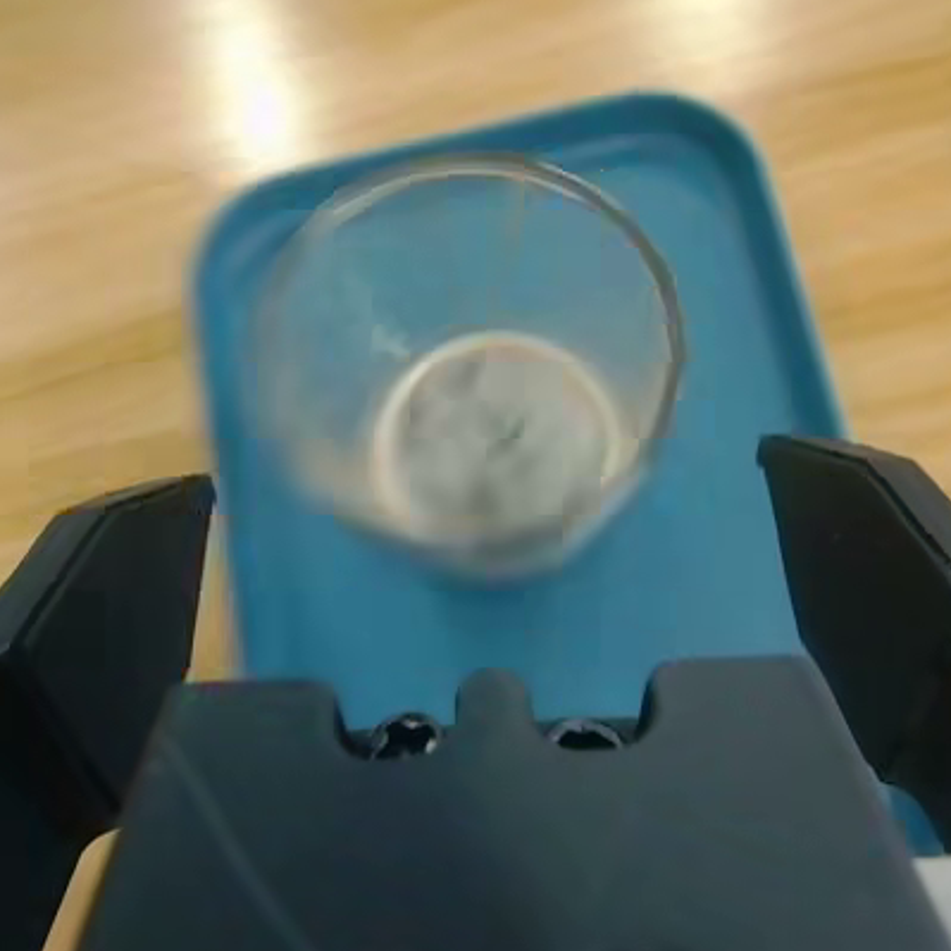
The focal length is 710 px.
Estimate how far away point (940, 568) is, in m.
0.08
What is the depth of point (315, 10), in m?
0.23
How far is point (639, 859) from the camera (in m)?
0.05
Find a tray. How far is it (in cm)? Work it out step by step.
Location: (680, 582)
Edges: (217, 462), (826, 377)
Apparent size = √((826 - 217)² + (462 - 377)²) = 615 px
Real size ≈ 17.3 cm
Distance = focal length · real size / apparent size = 710 · 17.3 / 615 = 20.0 cm
